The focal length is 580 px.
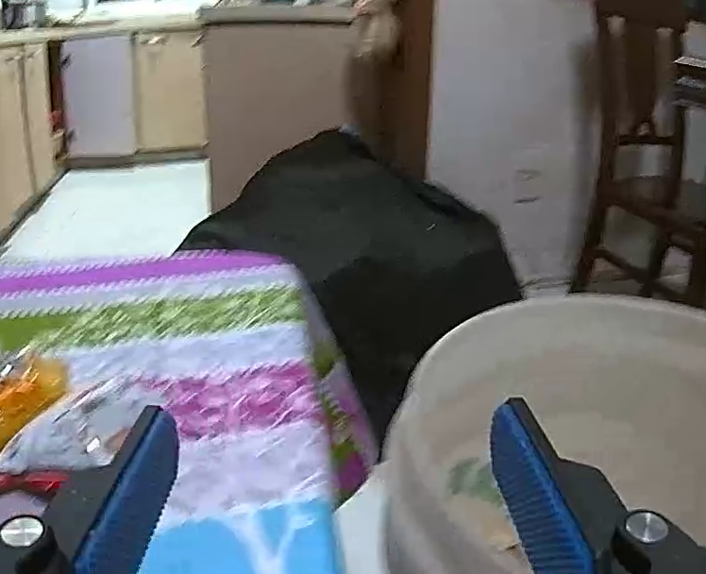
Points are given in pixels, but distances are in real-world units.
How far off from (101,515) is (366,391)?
971mm

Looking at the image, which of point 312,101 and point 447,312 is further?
point 312,101

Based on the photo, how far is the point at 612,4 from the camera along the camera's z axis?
1201mm

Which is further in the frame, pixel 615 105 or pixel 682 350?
pixel 615 105

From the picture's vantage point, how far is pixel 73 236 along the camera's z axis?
204.1 cm

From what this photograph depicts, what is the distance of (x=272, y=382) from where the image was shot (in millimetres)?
348

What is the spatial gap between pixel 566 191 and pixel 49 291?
1.493 metres

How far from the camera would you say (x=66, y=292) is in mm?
444

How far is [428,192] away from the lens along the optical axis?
1418 mm

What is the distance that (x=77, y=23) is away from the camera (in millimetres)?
2768

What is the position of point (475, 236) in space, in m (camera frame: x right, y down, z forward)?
(0.273, -0.112, 1.268)

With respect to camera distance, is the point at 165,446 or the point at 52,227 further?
the point at 52,227

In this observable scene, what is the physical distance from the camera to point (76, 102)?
276.0cm

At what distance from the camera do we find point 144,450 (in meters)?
0.099

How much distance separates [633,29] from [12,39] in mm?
2186

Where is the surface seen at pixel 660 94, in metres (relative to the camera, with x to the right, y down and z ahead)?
(0.853, -0.523, 1.372)

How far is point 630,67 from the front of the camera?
50.71 inches

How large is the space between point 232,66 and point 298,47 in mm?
195

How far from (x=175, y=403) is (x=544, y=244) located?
1.523 meters

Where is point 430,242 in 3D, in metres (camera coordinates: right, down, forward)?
(0.165, -0.095, 1.215)

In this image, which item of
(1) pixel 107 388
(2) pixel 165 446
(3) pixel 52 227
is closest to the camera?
(2) pixel 165 446

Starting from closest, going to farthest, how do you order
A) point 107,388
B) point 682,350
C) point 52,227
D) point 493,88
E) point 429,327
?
point 107,388 → point 682,350 → point 429,327 → point 493,88 → point 52,227

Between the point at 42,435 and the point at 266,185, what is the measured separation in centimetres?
119.6
